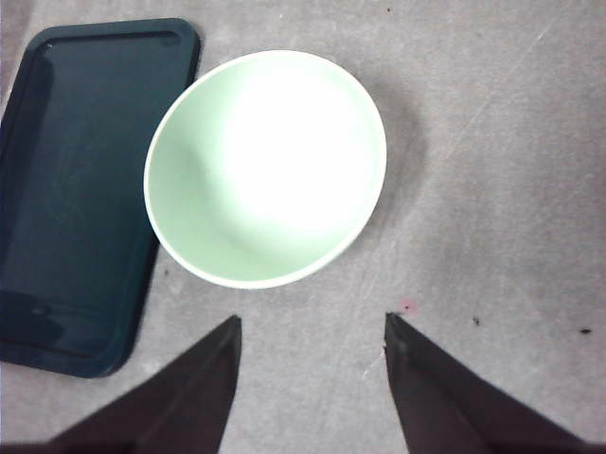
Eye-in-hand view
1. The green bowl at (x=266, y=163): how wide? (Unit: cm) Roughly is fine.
14 cm
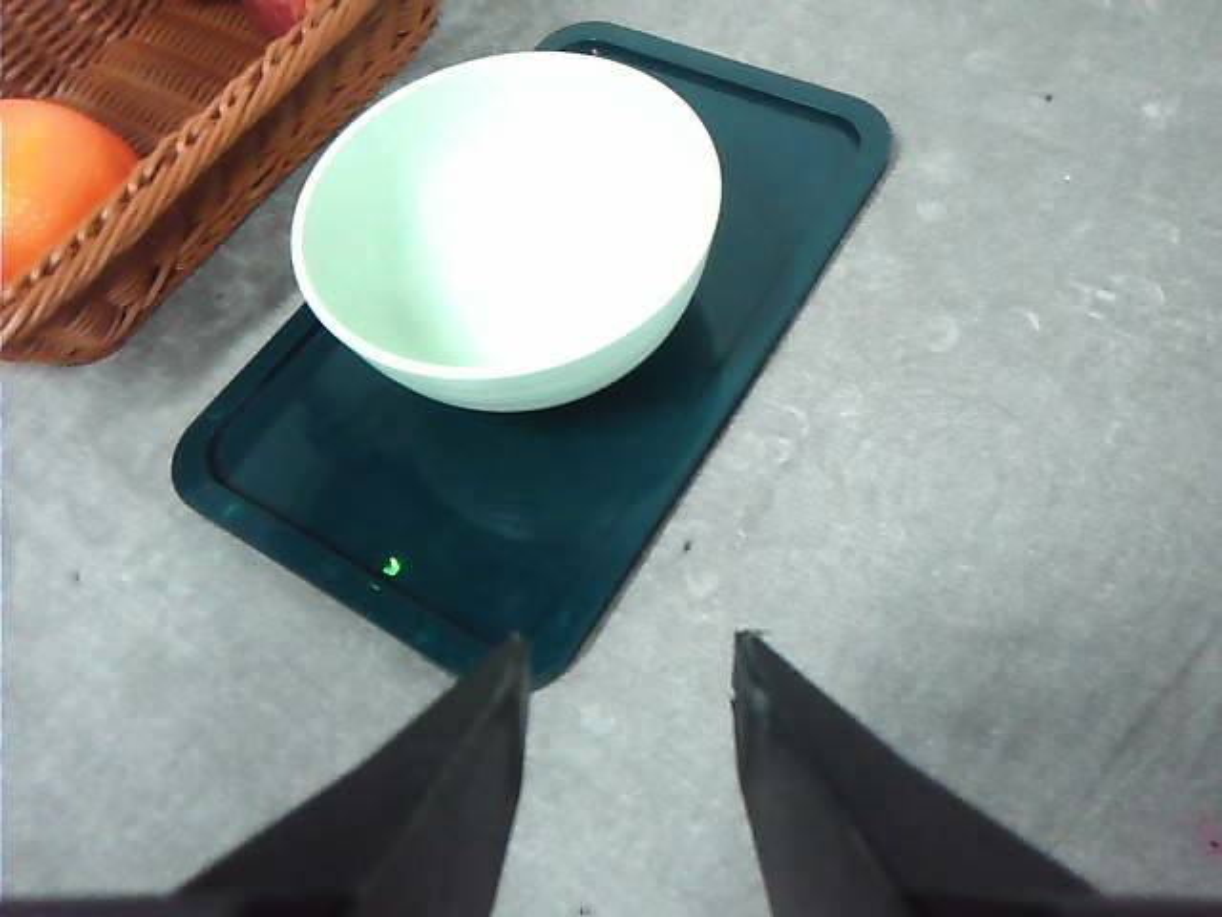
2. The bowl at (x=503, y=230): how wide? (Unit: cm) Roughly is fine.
13 cm
